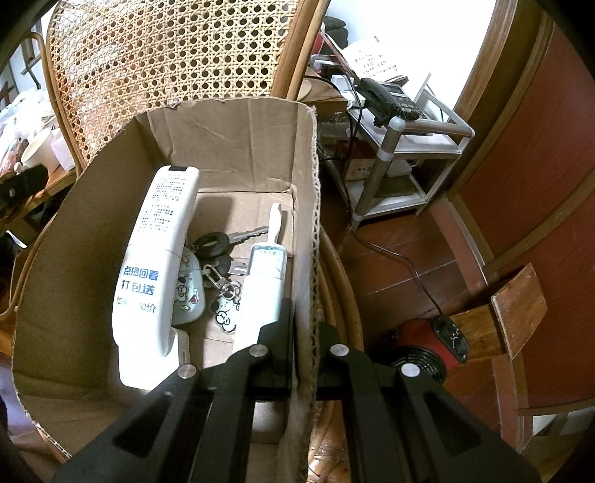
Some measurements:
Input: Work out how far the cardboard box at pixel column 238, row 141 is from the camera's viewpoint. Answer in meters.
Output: about 0.179 m
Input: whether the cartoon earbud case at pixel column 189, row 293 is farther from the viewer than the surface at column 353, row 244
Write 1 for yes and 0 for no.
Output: 0
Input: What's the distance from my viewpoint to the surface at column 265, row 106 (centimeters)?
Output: about 15.1 cm
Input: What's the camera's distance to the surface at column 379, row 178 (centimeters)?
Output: about 54.1 cm
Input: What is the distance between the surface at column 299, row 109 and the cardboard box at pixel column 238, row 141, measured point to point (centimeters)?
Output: about 6.1 cm
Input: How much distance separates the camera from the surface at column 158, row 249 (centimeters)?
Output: about 13.0 cm
